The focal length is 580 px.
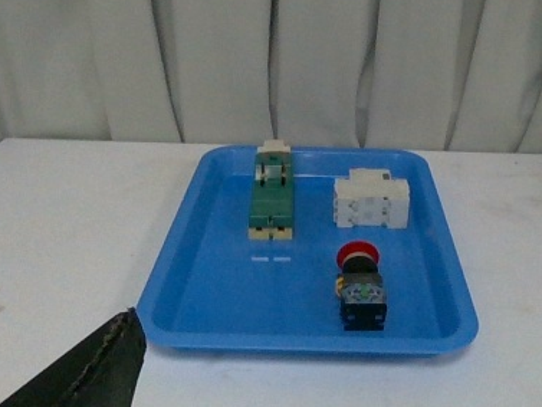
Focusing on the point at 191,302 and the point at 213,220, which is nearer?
the point at 191,302

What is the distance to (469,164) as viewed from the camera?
0.71 meters

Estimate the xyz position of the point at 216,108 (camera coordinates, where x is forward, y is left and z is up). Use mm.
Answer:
(726, 68, 119)

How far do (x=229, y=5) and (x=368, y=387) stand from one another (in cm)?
44.2

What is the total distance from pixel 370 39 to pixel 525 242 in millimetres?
286

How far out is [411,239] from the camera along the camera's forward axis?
569 mm

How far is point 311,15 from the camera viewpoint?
644 millimetres

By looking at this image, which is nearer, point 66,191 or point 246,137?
point 66,191

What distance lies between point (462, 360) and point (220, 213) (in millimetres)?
292

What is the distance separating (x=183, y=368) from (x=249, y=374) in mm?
51

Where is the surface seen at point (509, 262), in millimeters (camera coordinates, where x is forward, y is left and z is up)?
(539, -231, -57)

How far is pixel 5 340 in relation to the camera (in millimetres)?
474

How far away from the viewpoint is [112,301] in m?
0.51

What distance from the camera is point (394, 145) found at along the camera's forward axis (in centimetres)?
73.5

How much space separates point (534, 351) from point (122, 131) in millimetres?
555

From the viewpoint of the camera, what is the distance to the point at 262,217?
0.56 m

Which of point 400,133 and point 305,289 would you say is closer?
point 305,289

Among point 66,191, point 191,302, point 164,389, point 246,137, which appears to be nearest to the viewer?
point 164,389

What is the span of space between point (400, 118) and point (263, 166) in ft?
0.67

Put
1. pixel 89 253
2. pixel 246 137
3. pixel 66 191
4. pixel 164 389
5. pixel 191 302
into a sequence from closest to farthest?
pixel 164 389, pixel 191 302, pixel 89 253, pixel 66 191, pixel 246 137

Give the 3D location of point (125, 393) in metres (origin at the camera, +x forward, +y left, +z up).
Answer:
(0.096, 0.024, -0.031)

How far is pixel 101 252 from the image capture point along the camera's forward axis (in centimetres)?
57.1

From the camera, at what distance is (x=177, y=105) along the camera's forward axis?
744 millimetres
